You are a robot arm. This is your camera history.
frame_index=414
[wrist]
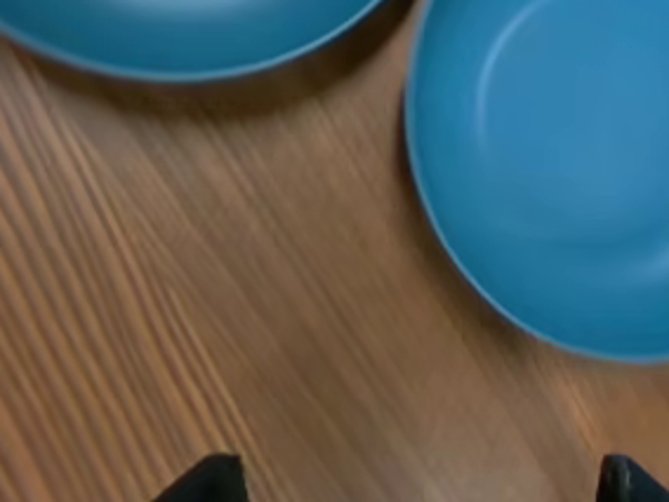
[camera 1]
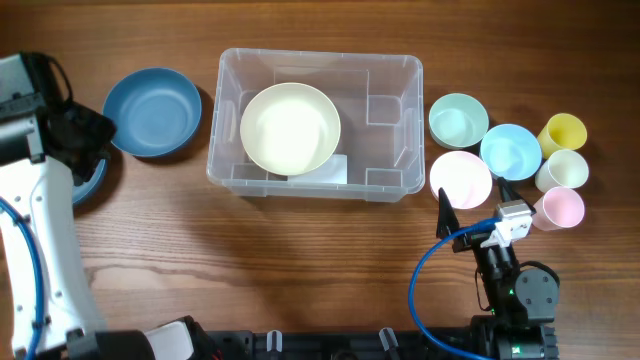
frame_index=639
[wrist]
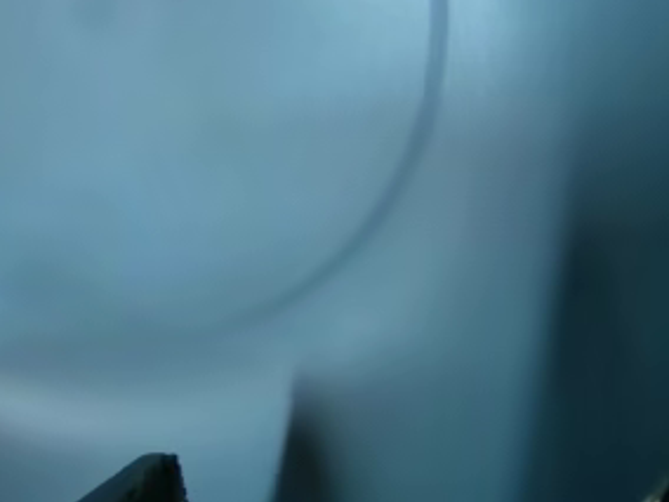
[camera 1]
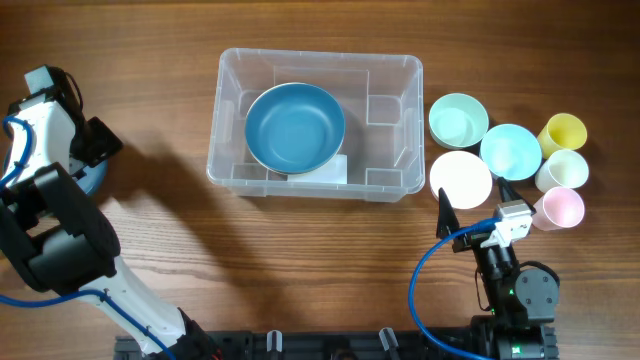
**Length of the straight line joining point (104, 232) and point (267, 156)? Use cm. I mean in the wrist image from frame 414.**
7.0 cm or so.

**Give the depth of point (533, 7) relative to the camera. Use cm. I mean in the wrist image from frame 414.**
Point (533, 7) sits about 32.1 cm away.

